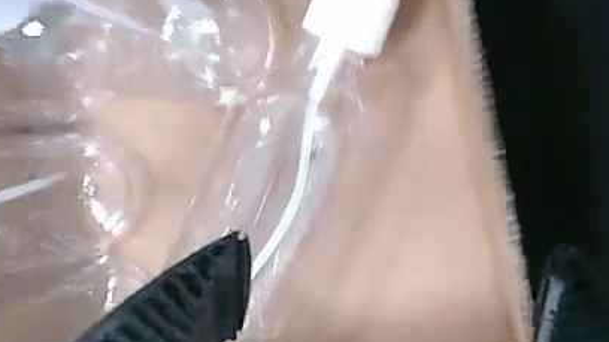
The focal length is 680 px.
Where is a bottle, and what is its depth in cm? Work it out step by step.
Location: (263, 190)
Edge pixels: (229, 125), (336, 164)
Apparent size = √((336 - 229)² + (164 - 125)²) = 114 px
True size ≈ 3.7 cm
Distance from the camera = focal length × true size / apparent size = 680 × 3.7 / 114 = 22.1 cm
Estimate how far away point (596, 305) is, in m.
0.106
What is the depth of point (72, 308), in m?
0.212
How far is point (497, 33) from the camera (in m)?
0.198
